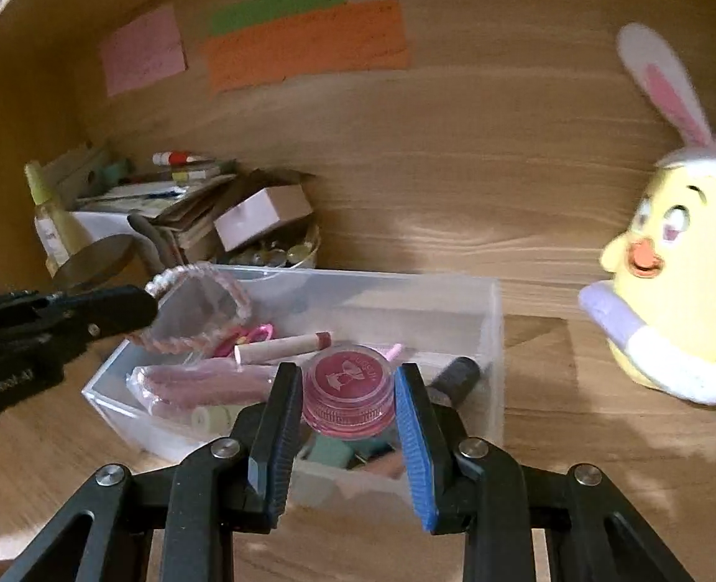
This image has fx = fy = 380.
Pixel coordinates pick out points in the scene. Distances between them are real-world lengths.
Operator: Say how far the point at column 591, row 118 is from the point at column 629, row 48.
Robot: About 7.5 centimeters apart.
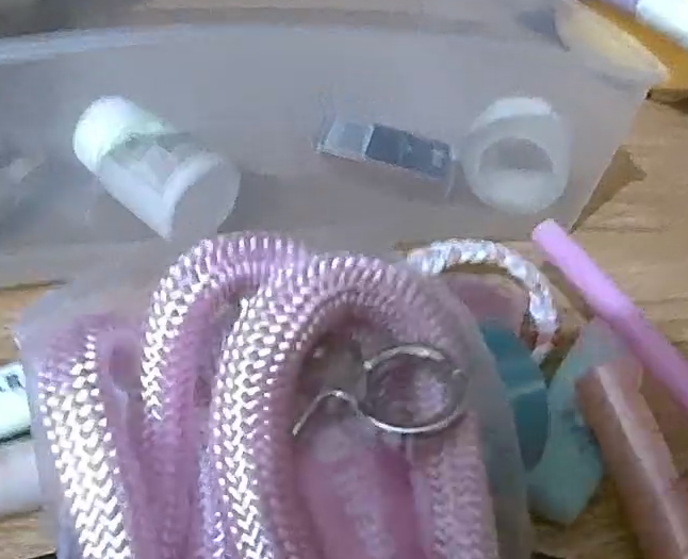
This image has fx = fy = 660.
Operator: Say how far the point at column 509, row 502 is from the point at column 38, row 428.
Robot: About 7.0 centimeters apart.
